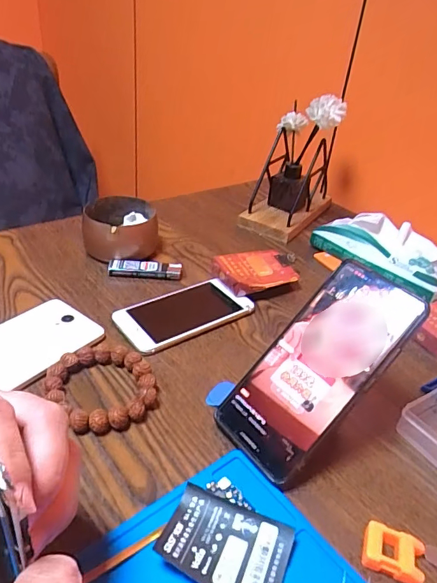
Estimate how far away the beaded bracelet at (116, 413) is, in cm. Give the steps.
Edge pixels: (44, 390), (159, 390)
True size across the view ~ 9.2 cm
Size in pixels = 159 - 44 = 115 px
Focal length ~ 460 px
Depth = focal length * true size / size in pixels = 460 * 9.2 / 115 = 36.8 cm
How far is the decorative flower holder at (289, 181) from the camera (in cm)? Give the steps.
Edge pixels: (332, 94), (272, 239)
True size across the view ~ 21.6 cm
Size in pixels = sqrt((332 - 272)**2 + (239 - 94)**2) = 157 px
Depth = focal length * true size / size in pixels = 460 * 21.6 / 157 = 63.3 cm
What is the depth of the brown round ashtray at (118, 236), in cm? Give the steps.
Edge pixels: (81, 229), (158, 229)
True size across the view ~ 9.1 cm
Size in pixels = 158 - 81 = 77 px
Depth = focal length * true size / size in pixels = 460 * 9.1 / 77 = 54.4 cm
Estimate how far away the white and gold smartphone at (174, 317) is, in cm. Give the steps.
Edge pixels: (126, 339), (247, 297)
True size across the view ~ 12.8 cm
Size in pixels = sqrt((247 - 126)**2 + (339 - 297)**2) = 128 px
Depth = focal length * true size / size in pixels = 460 * 12.8 / 128 = 46.0 cm
